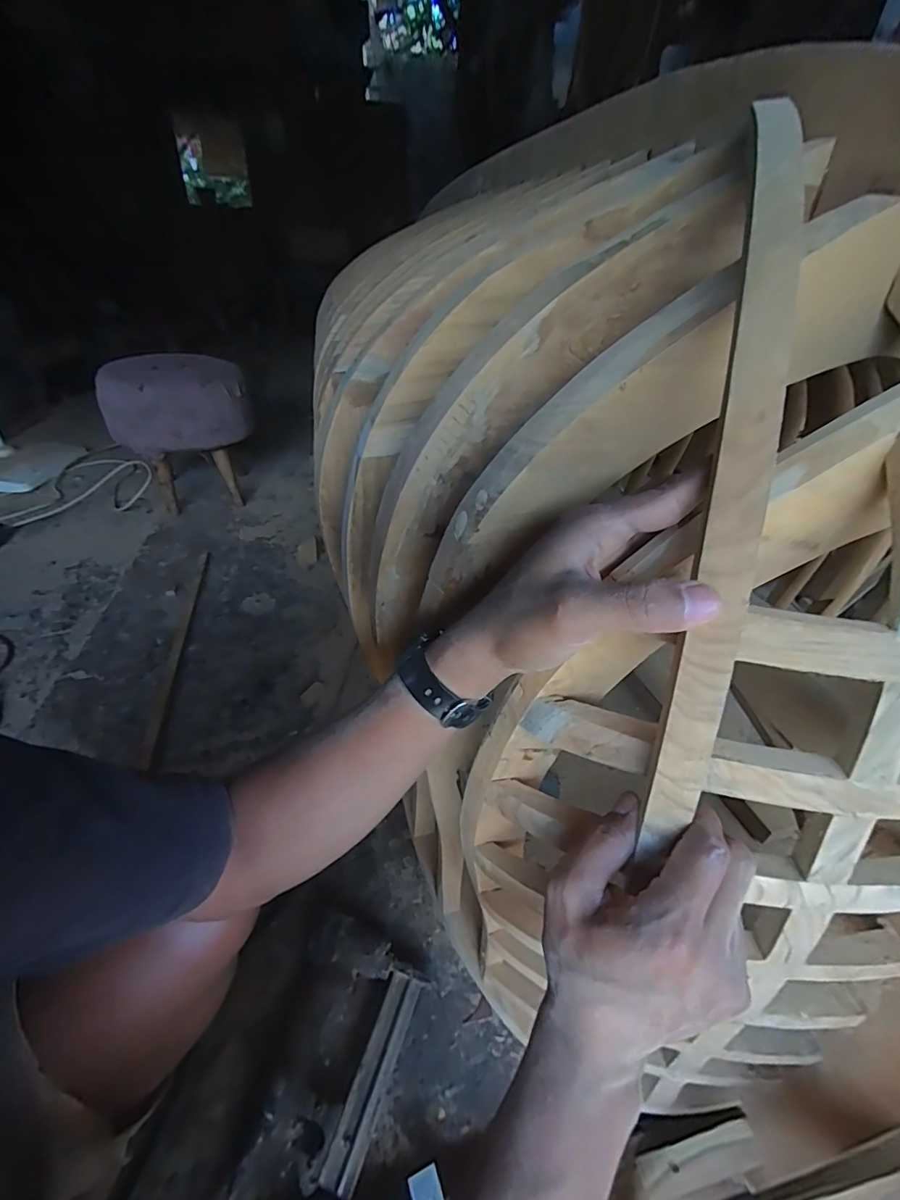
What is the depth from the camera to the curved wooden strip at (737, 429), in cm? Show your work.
Edges: (795, 105), (675, 833)
True size parallel to the image plane ≈ 35.8 cm
Size in the image = sqrt((795 - 675)^2 + (833 - 105)^2) = 738 px
Focal length ≈ 480 px
Distance = focal length * true size / size in the image = 480 * 35.8 / 738 = 23.3 cm
